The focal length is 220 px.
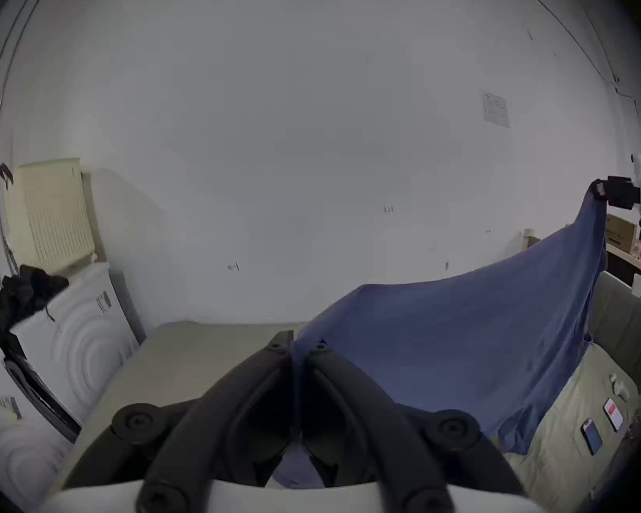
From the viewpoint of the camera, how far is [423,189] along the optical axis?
860 mm

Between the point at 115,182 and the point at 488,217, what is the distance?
1.841m

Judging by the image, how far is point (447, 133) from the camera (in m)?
0.781

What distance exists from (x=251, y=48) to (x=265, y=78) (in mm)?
158

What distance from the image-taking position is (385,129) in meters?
0.755

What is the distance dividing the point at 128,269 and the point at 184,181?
574 mm

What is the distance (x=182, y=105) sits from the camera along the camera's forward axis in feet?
2.028

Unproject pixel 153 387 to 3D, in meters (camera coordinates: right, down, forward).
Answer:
(-0.560, 0.472, 0.538)

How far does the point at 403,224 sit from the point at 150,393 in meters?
1.166

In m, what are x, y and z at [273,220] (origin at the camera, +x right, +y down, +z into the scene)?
(-0.181, -0.140, 0.838)

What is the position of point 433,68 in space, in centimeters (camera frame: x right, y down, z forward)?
(52.4, -80.5, 66.1)

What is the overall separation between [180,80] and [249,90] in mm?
310

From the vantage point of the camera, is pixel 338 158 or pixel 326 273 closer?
pixel 338 158

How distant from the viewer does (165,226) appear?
792mm

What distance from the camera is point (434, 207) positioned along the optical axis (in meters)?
0.894

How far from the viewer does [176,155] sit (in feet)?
2.273

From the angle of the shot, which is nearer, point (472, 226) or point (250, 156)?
point (250, 156)

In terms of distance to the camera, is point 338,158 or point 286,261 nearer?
point 338,158

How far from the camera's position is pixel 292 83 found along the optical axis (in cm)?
65.2

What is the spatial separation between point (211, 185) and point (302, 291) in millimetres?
580

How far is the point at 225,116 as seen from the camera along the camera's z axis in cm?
66.8
